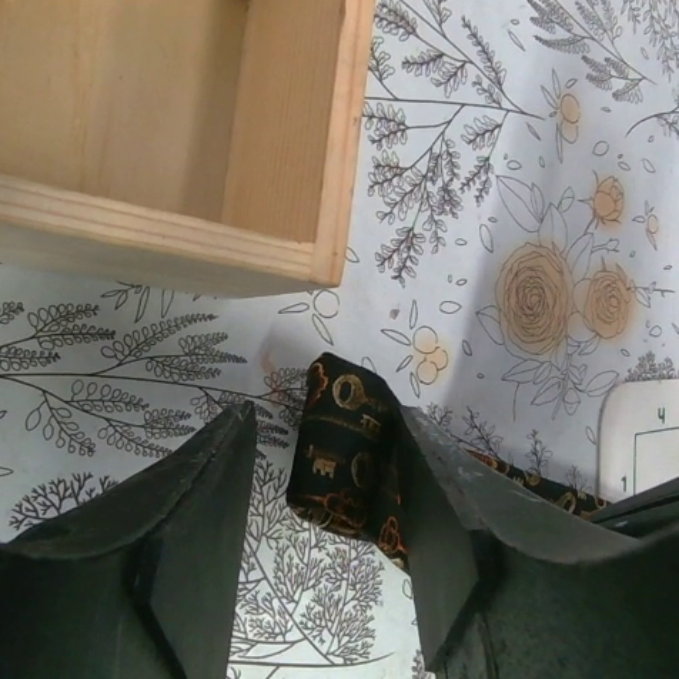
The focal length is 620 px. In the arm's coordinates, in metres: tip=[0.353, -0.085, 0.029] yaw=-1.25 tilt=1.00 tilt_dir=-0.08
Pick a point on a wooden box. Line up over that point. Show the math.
Wooden box: at (107, 136)
Spot straight below the gripper: (322, 420)
Offset right in the image ≈ -0.048 m
Offset up in the image ≈ 0.065 m
Image right, in the arm's axes = (cos(yaw), sin(yaw)) = (cos(-1.25), sin(-1.25)) = (0.315, -0.949)
Image up, in the arm's axes = (-sin(yaw), cos(yaw)) = (0.949, 0.315)
Move = offset right × image right + offset up × image up = -0.048 × (0.315, -0.949) + 0.065 × (0.949, 0.315) = (0.047, 0.066) m
New position = tip + move = (0.353, -0.085) + (0.047, 0.066) = (0.400, -0.019) m
Length of the move = √(0.047² + 0.066²) = 0.081 m
Lined up before the move (within 0.02 m)? 0.081 ≥ 0.02, so no
